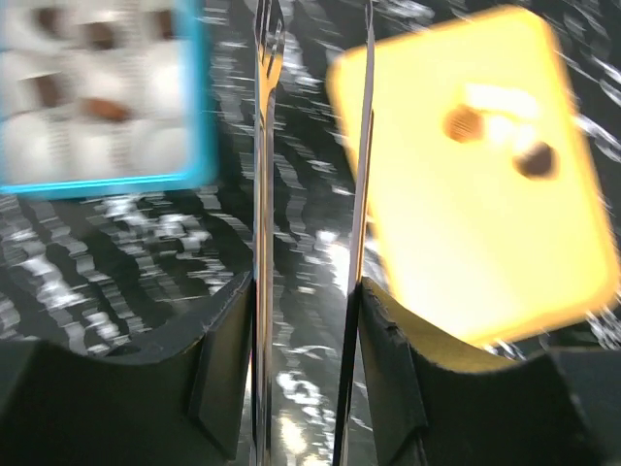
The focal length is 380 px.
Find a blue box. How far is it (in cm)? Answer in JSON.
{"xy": [70, 70], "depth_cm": 34.5}
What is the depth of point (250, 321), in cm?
13.3
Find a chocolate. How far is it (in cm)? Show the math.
Position in the image: (536, 164)
Opposite edges: (528, 151), (545, 175)
Span in pixels = sqrt((545 - 528)^2 + (175 - 151)^2) = 29 px
Real span: about 2.9 cm
Depth = focal length * real span / span in pixels = 380 * 2.9 / 29 = 38.0 cm
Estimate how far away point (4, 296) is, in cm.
36.3
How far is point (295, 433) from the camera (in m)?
0.369
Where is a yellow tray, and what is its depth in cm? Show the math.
Position in the image: (497, 252)
Opposite edges: (436, 27), (522, 337)
Span in pixels = sqrt((522 - 436)^2 + (337 - 27)^2) = 322 px
Real span: about 32.0 cm
Depth = focal length * real span / span in pixels = 380 * 32.0 / 322 = 37.8 cm
